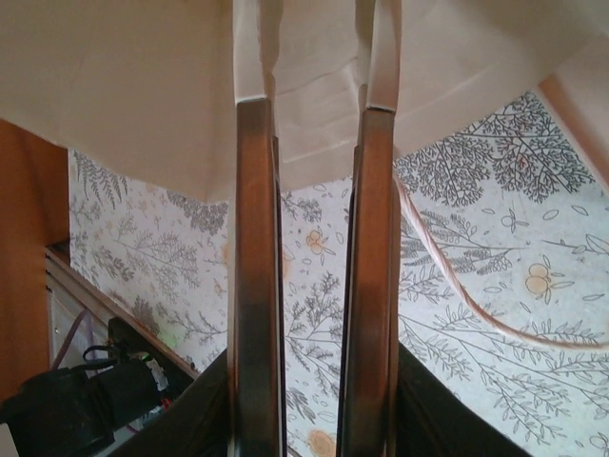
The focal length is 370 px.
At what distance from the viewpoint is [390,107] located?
8.4cm

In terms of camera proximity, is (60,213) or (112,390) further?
(60,213)

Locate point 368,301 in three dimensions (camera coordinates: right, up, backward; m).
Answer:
(0.013, -0.014, -0.076)

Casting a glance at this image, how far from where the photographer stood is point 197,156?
0.153 meters

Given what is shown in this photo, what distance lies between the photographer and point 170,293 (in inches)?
15.94

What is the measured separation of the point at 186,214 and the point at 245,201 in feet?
1.003

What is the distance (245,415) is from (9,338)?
0.716m

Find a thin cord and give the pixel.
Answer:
(476, 305)

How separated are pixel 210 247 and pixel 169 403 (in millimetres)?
205

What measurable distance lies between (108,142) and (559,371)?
239 mm

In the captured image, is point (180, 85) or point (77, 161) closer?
point (180, 85)

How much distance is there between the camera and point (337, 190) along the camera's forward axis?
259 millimetres

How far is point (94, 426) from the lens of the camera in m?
0.341

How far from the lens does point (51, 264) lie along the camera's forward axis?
23.30 inches

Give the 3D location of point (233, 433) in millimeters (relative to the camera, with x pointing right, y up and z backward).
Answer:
(-14, -40, -73)

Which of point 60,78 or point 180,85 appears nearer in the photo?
point 60,78

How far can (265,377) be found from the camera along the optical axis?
7.3 cm

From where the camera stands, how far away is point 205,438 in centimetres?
6.7
